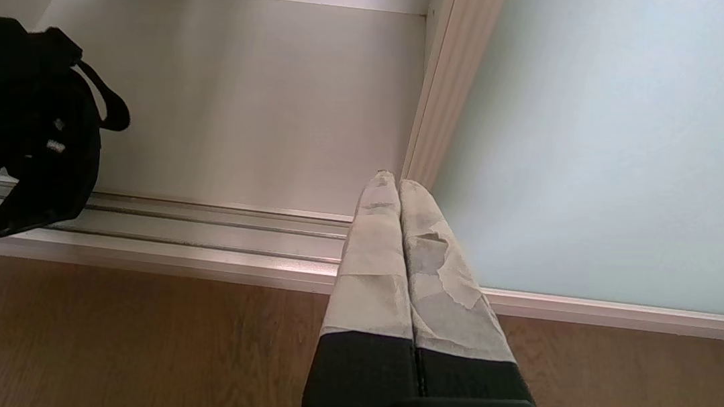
The camera's distance to the frosted door at (627, 139) comes out to 29.2 cm.
From the viewpoint of this photo, the spot at pixel (278, 108) is 76.0 cm away.
Comparing the spot at pixel (486, 77) with the black cloth at (5, 110), the nearer to the camera is the spot at pixel (486, 77).
In camera coordinates, the spot at pixel (666, 51) has a depth of 22.6 cm.
A straight line from the spot at pixel (619, 100) to the black cloth at (5, 110) would be 57.0 cm long.
The camera is separated from the spot at pixel (468, 112) by 27.9 cm.
The range from the camera to the spot at pixel (643, 322) is 68.4 cm.
